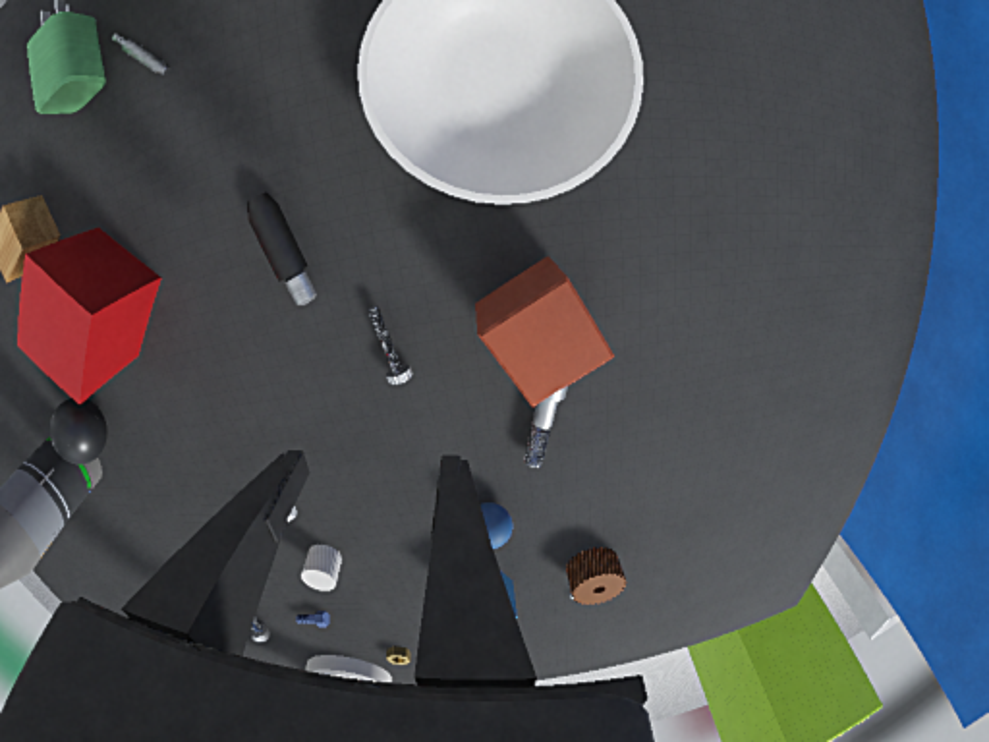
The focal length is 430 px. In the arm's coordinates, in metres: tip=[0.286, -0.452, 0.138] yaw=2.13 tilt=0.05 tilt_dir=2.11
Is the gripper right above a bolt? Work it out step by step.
Bolt: at (396, 368)
Spot straight below the gripper: (402, 356)
Offset right in the picture ≈ -0.002 m
Offset up in the picture ≈ -0.003 m
Picture right, in the arm's axes = (cos(yaw), sin(yaw)) = (cos(2.13), sin(2.13)) = (-0.531, 0.848)
Picture up, in the arm's axes = (-sin(yaw), cos(yaw)) = (-0.848, -0.531)
Move = offset right × picture right + offset up × picture up = -0.002 × (-0.531, 0.848) + (-0.003) × (-0.848, -0.531) = (0.004, 0.000) m
New position = tip + move = (0.286, -0.452) + (0.004, 0.000) = (0.290, -0.452) m
Length of the move = √(0.004² + 0.000²) = 0.004 m
Lined up (within 0.02 m)? 0.004 < 0.02, so yes
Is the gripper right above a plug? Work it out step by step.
Plug: at (281, 246)
Spot straight below the gripper: (402, 356)
Offset right in the picture ≈ -0.045 m
Offset up in the picture ≈ 0.058 m
Picture right, in the arm's axes = (cos(yaw), sin(yaw)) = (cos(2.13), sin(2.13)) = (-0.531, 0.848)
Picture up, in the arm's axes = (-sin(yaw), cos(yaw)) = (-0.848, -0.531)
Move = offset right × picture right + offset up × picture up = -0.045 × (-0.531, 0.848) + 0.058 × (-0.848, -0.531) = (-0.025, -0.069) m
New position = tip + move = (0.286, -0.452) + (-0.025, -0.069) = (0.261, -0.521) m
Length of the move = √((-0.025)² + (-0.069)²) = 0.073 m
Lined up (within 0.02 m)? 0.073 ≥ 0.02, so no
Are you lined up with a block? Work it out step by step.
Block: at (541, 331)
Spot straight below the gripper: (402, 356)
Offset right in the picture ≈ 0.058 m
Offset up in the picture ≈ 0.026 m
Picture right, in the arm's axes = (cos(yaw), sin(yaw)) = (cos(2.13), sin(2.13)) = (-0.531, 0.848)
Picture up, in the arm's axes = (-sin(yaw), cos(yaw)) = (-0.848, -0.531)
Move = offset right × picture right + offset up × picture up = 0.058 × (-0.531, 0.848) + 0.026 × (-0.848, -0.531) = (-0.053, 0.035) m
New position = tip + move = (0.286, -0.452) + (-0.053, 0.035) = (0.233, -0.417) m
Length of the move = √((-0.053)² + 0.035²) = 0.064 m
Lined up (within 0.02 m)? 0.064 ≥ 0.02, so no
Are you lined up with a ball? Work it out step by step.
Ball: at (497, 522)
Spot straight below the gripper: (402, 356)
Offset right in the picture ≈ 0.044 m
Offset up in the picture ≈ -0.090 m
Picture right, in the arm's axes = (cos(yaw), sin(yaw)) = (cos(2.13), sin(2.13)) = (-0.531, 0.848)
Picture up, in the arm's axes = (-sin(yaw), cos(yaw)) = (-0.848, -0.531)
Move = offset right × picture right + offset up × picture up = 0.044 × (-0.531, 0.848) + (-0.090) × (-0.848, -0.531) = (0.053, 0.085) m
New position = tip + move = (0.286, -0.452) + (0.053, 0.085) = (0.339, -0.367) m
Length of the move = √(0.053² + 0.085²) = 0.100 m
Lined up (within 0.02 m)? 0.100 ≥ 0.02, so no
